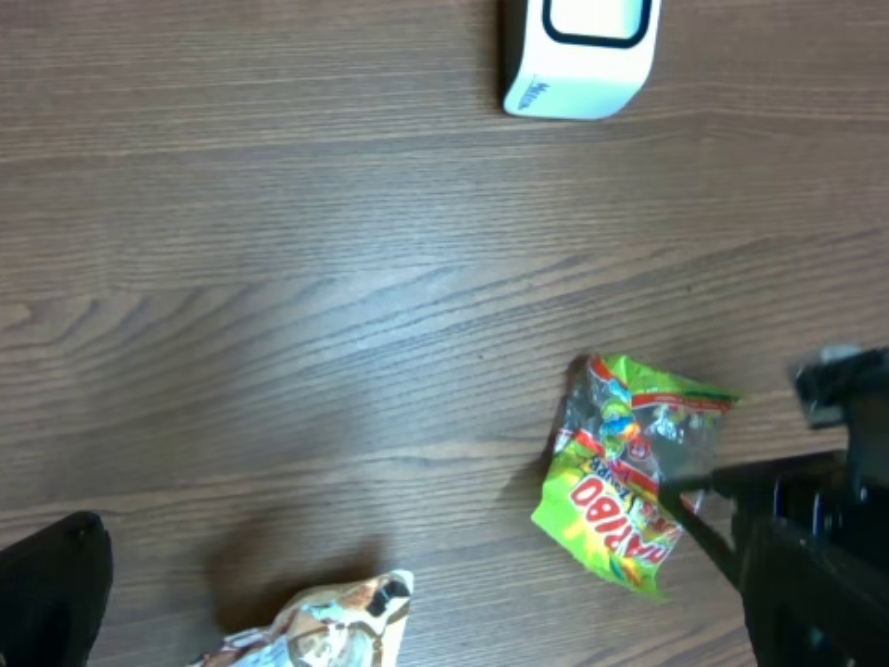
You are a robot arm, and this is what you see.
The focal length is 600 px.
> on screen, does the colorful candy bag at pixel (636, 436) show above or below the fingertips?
Above.
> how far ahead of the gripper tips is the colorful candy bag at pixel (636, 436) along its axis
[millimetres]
282 mm.
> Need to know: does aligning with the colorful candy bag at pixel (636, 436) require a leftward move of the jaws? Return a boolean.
False
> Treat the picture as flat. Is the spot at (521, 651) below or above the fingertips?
Below.
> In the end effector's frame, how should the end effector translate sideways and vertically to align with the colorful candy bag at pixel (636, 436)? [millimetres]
Right 154 mm / down 180 mm.
